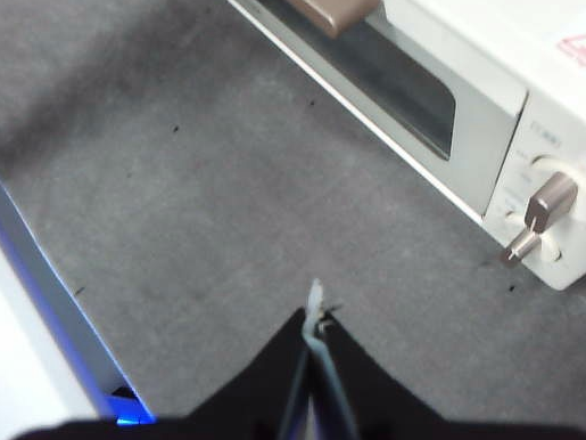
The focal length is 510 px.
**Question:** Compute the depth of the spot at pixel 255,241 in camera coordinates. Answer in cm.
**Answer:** Its depth is about 40.9 cm.

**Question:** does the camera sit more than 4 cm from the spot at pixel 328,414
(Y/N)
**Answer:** Y

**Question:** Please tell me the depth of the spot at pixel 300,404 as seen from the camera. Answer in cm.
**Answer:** Maybe 10.4 cm.

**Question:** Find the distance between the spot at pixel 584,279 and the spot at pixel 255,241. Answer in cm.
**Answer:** I'd say 23.9 cm.

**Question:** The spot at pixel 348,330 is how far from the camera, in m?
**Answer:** The camera is 0.372 m from the spot at pixel 348,330.

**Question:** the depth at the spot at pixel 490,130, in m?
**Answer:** Maybe 0.240 m.

